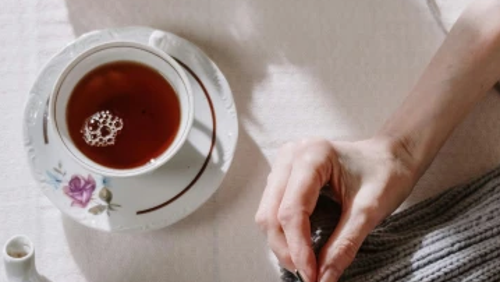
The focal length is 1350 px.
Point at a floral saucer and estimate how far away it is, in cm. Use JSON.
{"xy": [149, 187], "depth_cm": 90.3}
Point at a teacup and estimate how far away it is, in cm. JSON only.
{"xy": [123, 108], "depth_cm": 90.6}
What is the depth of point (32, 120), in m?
0.918
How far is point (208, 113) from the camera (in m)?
0.916
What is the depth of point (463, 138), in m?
0.942
